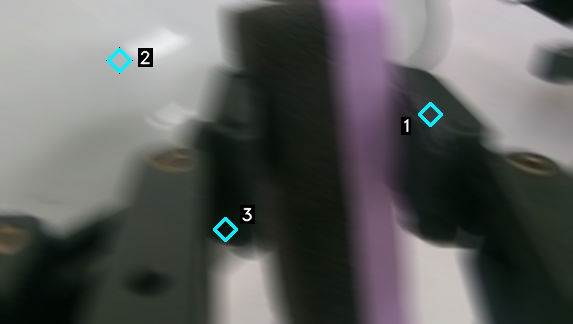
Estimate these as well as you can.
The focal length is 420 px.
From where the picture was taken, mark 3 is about 8.6cm away.
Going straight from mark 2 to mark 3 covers 10.3cm.
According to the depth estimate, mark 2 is 15.8cm from the camera.
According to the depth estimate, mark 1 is 8.7cm from the camera.
